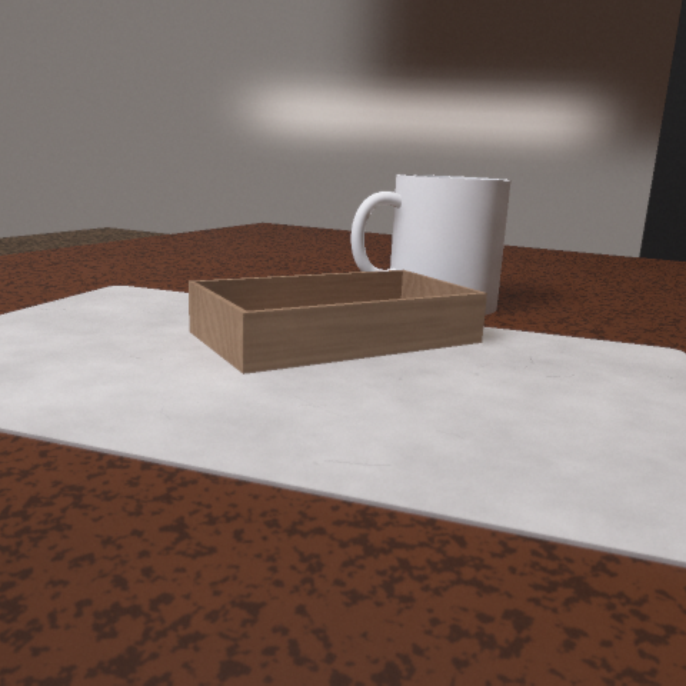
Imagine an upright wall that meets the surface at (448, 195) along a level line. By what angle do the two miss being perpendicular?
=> 90°
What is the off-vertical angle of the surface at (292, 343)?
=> 0°
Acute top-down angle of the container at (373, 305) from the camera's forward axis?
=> 59°
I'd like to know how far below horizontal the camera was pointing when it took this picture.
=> 16°
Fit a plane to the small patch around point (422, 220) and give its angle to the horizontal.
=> 90°
